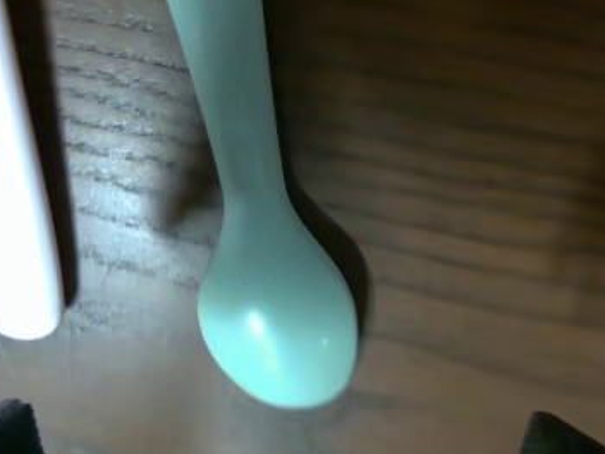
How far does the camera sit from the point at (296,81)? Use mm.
I'd say 102 millimeters.

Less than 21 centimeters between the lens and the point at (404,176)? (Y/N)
Y

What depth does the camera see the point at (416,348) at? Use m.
The point at (416,348) sits about 0.129 meters away.

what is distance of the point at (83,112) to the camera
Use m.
The point at (83,112) sits about 0.108 meters away.

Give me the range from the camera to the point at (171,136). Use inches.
I'd estimate 4.3 inches.

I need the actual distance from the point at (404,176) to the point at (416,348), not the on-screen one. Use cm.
approx 4.3 centimeters

